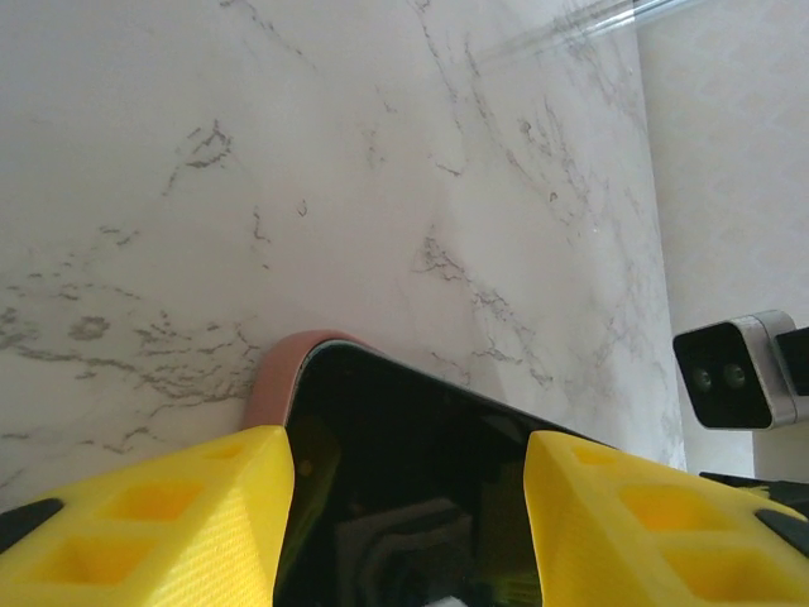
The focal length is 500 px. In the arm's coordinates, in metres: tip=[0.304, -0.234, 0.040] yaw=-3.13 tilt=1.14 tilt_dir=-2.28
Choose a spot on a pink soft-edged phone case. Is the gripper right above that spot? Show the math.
Pink soft-edged phone case: at (273, 388)
Spot straight below the gripper: (323, 450)
Error right in the picture ≈ -0.011 m
Error up in the picture ≈ 0.013 m
Picture right, in the arm's axes = (cos(yaw), sin(yaw)) = (cos(-3.13), sin(-3.13)) = (-1.000, -0.012)
Picture up, in the arm's axes = (-sin(yaw), cos(yaw)) = (0.012, -1.000)
Move = error right × picture right + error up × picture up = -0.011 × (-1.000, -0.012) + 0.013 × (0.012, -1.000) = (0.011, -0.013) m
New position = tip + move = (0.304, -0.234) + (0.011, -0.013) = (0.315, -0.247) m
Length of the move = √(0.011² + (-0.013)²) = 0.017 m
Lined up (within 0.02 m)? 0.017 < 0.02, so yes
